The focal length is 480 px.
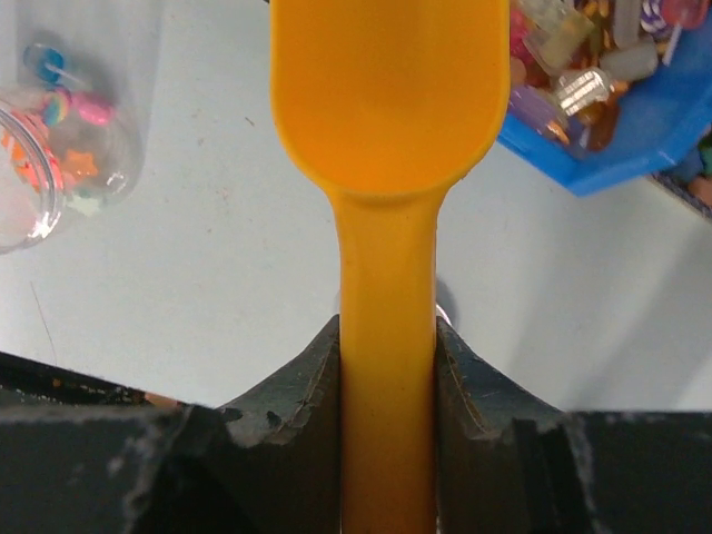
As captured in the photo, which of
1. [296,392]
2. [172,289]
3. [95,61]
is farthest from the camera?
[172,289]

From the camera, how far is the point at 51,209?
261 mm

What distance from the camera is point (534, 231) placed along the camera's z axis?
0.34 metres

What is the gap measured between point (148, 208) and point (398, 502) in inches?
12.04

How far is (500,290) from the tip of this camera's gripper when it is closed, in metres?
0.23

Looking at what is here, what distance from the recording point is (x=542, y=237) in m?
0.34

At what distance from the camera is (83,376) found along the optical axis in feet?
1.39

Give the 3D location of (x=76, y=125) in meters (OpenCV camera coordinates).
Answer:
(-0.177, -0.090, 0.316)

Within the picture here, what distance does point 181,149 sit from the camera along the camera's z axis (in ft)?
1.10

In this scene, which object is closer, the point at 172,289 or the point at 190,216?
the point at 190,216

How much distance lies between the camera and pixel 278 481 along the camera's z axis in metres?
0.06

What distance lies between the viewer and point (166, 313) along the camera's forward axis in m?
0.38

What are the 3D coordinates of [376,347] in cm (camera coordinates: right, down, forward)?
(0.5, 1.8, 10.8)

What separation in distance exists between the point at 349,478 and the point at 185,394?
34.0 centimetres

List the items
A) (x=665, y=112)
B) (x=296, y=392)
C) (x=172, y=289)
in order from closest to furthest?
(x=296, y=392)
(x=665, y=112)
(x=172, y=289)

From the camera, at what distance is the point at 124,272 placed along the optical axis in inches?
14.72

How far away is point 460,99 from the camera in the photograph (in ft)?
0.35

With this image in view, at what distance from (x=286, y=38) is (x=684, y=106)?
0.19 m

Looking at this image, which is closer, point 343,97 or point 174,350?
point 343,97

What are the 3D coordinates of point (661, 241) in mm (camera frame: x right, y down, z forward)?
(220, -18, 329)

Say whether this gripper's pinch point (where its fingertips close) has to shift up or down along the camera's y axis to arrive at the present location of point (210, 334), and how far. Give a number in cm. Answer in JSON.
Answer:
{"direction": "down", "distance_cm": 3.5}

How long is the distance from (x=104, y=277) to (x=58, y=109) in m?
0.13

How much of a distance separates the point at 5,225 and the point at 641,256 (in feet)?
1.31

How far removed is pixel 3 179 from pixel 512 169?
29.4 centimetres

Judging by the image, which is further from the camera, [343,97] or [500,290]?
[500,290]

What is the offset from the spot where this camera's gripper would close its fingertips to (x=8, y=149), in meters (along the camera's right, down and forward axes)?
(-0.182, -0.076, 0.100)

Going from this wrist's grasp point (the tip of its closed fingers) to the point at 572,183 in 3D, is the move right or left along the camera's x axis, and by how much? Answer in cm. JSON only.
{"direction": "right", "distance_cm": 11.2}
